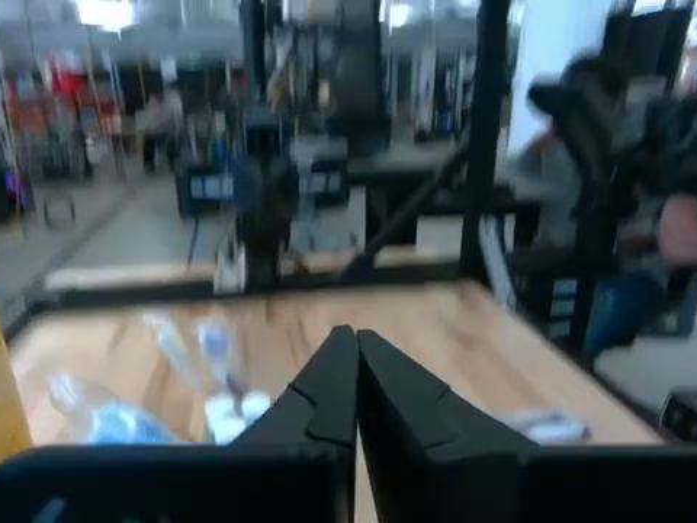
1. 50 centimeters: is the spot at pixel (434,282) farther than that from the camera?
Yes
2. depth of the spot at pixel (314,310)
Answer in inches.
27.4
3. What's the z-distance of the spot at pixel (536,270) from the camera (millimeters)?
782
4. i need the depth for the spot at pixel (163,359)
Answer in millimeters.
564
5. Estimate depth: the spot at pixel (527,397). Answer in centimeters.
51.4
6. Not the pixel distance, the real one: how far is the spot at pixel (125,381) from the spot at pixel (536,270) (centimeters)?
62.8
